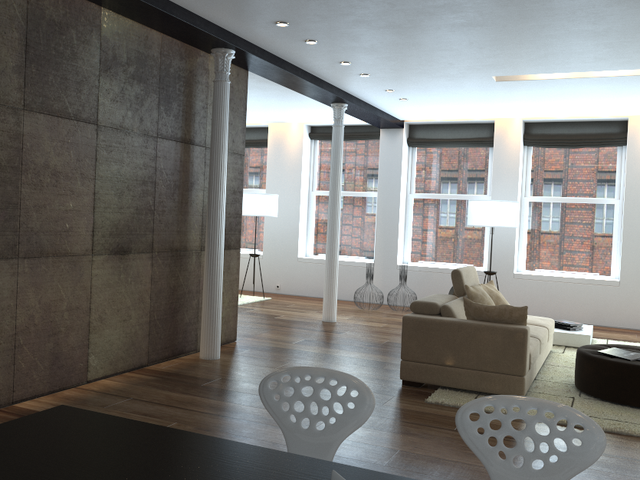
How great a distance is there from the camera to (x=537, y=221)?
1061 centimetres

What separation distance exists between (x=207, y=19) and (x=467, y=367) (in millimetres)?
3585

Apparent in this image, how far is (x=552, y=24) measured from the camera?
5.50m

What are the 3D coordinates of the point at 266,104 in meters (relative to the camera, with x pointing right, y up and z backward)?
(-0.79, 1.98, -9.91)

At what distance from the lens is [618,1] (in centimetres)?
490

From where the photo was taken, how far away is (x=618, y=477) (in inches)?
152

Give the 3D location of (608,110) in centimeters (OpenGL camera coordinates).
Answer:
(386, 174, -926)

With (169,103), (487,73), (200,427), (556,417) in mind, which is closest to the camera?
(556,417)

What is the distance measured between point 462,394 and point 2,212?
367cm

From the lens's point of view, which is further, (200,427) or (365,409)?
(200,427)

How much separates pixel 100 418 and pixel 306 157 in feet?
33.3

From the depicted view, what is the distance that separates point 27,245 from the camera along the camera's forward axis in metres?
4.60

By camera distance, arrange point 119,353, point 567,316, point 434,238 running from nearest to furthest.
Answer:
point 119,353 < point 567,316 < point 434,238

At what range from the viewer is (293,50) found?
6.62m

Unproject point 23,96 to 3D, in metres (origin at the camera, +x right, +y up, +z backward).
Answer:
(-2.00, 0.97, -4.49)

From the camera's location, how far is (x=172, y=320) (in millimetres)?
6217

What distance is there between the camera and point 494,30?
225 inches

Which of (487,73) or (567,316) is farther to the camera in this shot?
(567,316)

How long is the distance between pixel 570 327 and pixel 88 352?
18.2ft

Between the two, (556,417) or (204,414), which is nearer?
(556,417)

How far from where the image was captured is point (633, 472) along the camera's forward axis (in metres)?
3.96

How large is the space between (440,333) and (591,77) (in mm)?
3594

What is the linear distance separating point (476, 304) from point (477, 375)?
560 mm
